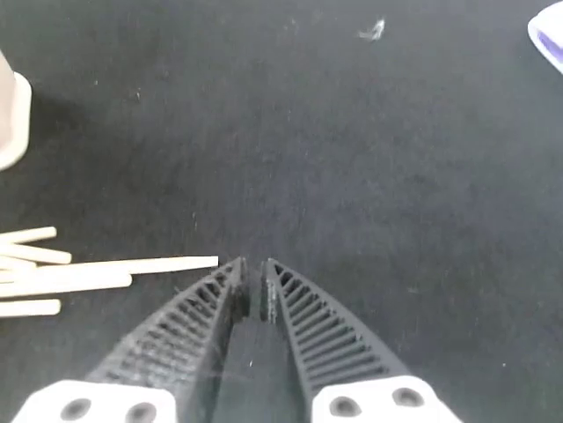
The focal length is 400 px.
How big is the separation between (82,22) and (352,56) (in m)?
0.175

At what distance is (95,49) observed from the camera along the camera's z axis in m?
0.247

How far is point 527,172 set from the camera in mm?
222

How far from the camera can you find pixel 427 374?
0.557 ft

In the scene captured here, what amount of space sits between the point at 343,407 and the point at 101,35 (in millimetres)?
260

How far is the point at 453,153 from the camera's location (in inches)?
8.85

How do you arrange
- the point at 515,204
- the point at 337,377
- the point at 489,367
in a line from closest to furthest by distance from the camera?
1. the point at 337,377
2. the point at 489,367
3. the point at 515,204

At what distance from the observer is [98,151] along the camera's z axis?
21.2 cm

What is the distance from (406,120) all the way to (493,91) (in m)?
0.065

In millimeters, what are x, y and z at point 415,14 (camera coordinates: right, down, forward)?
(98, -134, 282)

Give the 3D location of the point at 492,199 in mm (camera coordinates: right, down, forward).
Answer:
(114, -3, 212)

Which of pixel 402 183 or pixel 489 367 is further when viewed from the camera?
pixel 402 183

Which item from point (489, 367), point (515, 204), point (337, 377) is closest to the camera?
point (337, 377)

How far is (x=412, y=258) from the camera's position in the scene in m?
0.194

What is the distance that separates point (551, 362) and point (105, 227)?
0.693ft

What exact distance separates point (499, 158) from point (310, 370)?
7.56 inches

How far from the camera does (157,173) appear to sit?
8.17 inches

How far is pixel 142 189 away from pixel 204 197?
0.104 ft

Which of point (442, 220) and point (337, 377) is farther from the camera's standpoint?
point (442, 220)

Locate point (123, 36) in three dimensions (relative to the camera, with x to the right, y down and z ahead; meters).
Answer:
(-0.097, -0.107, 0.254)

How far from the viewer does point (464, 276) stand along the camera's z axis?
0.627 feet

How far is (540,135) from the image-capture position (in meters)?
0.236
